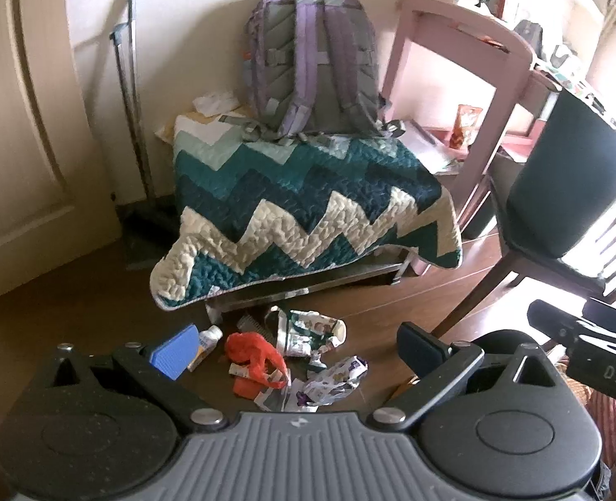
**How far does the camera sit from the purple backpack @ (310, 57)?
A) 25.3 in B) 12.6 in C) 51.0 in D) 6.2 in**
A

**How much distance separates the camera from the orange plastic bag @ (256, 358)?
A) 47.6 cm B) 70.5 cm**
B

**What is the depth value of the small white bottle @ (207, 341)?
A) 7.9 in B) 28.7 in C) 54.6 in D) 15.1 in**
B

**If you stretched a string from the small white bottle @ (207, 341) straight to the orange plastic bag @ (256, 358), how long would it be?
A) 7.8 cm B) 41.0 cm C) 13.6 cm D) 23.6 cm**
C

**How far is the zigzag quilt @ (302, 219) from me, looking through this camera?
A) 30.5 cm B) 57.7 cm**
B

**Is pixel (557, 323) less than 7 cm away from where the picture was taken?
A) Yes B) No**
B

